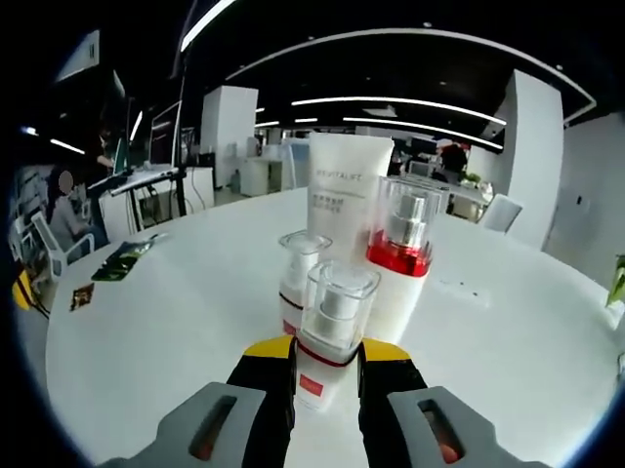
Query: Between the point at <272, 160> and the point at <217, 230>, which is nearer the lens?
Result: the point at <217, 230>
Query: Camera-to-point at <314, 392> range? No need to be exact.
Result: ~104 millimeters
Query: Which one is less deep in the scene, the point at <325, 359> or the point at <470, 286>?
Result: the point at <325, 359>
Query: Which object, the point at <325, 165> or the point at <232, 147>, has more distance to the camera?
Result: the point at <232, 147>
